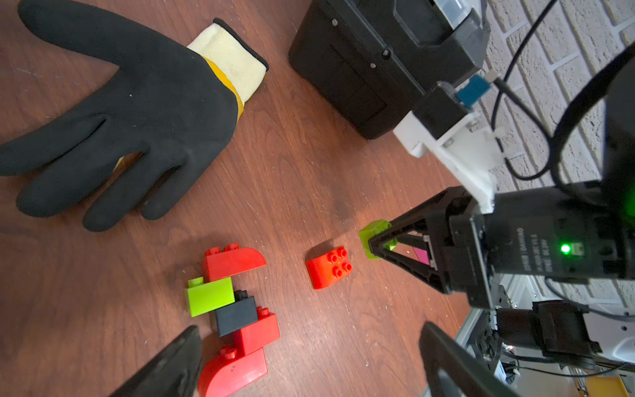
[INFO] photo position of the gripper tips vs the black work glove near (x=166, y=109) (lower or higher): lower
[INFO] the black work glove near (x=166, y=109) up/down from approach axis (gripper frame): 6.8 centimeters up
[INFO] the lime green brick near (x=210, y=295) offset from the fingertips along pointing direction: 6.0 centimeters
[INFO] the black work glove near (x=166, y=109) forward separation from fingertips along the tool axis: 15.8 centimeters
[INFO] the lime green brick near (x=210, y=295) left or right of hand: left
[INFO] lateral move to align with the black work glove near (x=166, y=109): 13.5 centimeters left
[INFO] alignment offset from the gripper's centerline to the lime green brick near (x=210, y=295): 7.8 centimeters left, 4.7 centimeters down
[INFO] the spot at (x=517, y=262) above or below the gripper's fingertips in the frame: above
